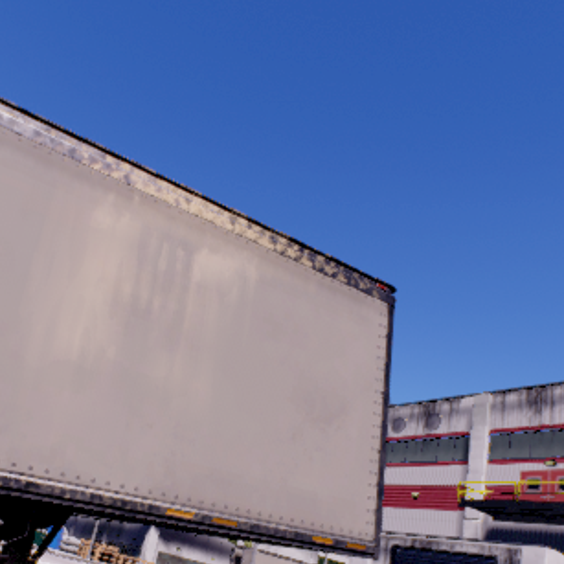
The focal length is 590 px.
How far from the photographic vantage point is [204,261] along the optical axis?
17.2 ft

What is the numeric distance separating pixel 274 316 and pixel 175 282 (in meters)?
1.08

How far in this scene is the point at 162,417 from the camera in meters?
4.51

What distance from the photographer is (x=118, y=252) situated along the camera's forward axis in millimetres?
4694

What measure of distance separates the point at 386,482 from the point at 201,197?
122 ft

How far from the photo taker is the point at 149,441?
4374 millimetres

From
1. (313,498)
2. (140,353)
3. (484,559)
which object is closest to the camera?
(140,353)

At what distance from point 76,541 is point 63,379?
7151 cm

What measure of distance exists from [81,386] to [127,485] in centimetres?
83

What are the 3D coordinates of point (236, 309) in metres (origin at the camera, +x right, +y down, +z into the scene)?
(-0.43, 0.27, 5.31)

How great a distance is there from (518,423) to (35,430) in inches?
1372

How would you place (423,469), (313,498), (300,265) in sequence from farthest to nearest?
(423,469)
(300,265)
(313,498)

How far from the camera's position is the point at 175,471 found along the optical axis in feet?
14.6

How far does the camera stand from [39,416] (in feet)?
12.7

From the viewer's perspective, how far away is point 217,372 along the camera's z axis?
4990 millimetres

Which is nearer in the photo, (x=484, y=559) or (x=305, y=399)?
(x=305, y=399)

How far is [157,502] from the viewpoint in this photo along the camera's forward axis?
425 cm

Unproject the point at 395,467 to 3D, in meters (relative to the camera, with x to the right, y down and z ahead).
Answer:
(7.28, 12.34, 39.24)

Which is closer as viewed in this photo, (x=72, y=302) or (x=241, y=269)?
(x=72, y=302)

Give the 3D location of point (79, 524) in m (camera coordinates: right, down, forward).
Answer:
(-26.40, 31.85, 70.32)

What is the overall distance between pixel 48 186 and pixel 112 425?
6.27 feet

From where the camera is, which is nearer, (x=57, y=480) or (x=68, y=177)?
(x=57, y=480)

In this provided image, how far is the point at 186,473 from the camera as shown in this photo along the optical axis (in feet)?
14.8
